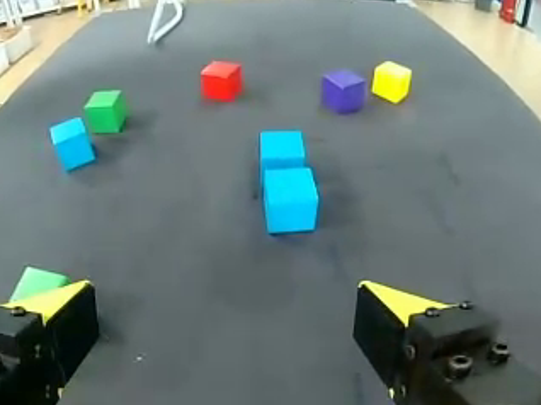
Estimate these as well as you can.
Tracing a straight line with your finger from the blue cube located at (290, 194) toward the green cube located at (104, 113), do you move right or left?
Left.

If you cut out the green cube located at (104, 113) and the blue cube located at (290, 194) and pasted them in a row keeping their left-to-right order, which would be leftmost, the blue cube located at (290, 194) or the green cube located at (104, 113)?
The green cube.

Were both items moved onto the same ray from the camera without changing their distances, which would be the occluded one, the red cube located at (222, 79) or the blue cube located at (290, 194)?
The red cube.

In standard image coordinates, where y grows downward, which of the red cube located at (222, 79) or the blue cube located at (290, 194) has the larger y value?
The blue cube.

